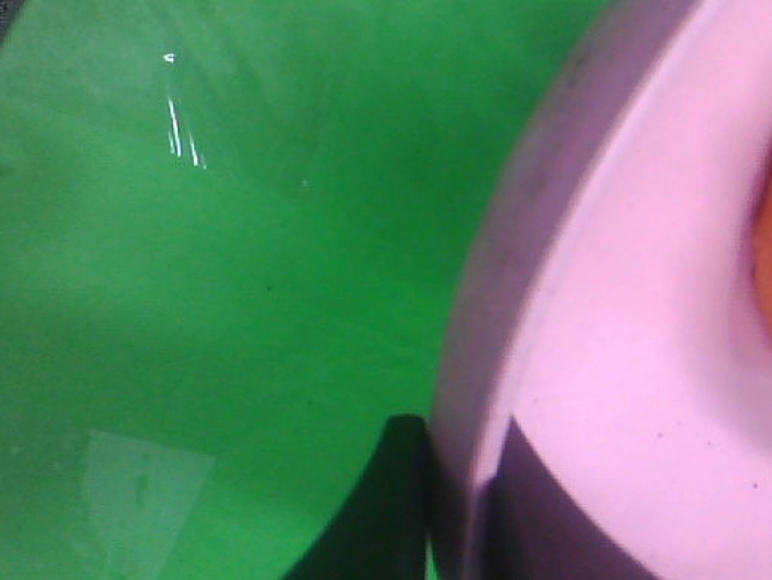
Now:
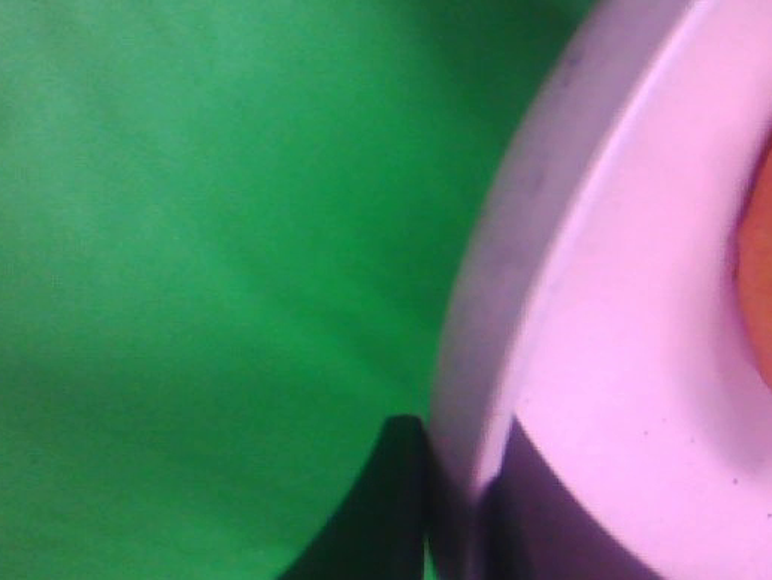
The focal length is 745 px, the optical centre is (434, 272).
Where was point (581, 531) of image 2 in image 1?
on the gripper
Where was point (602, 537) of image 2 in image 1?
on the gripper
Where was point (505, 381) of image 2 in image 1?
moved
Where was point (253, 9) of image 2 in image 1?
out of view
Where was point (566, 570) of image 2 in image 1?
on the gripper
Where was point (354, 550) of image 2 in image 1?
on the gripper
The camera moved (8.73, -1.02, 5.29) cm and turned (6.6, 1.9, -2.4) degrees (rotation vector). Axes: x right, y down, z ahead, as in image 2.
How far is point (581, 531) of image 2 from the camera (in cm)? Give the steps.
Match in image 1: it moves with the camera, so can't triangulate
Depth ≈ 8.5 cm
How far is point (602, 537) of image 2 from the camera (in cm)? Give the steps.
Match in image 1: it moves with the camera, so can't triangulate
Depth ≈ 8.5 cm
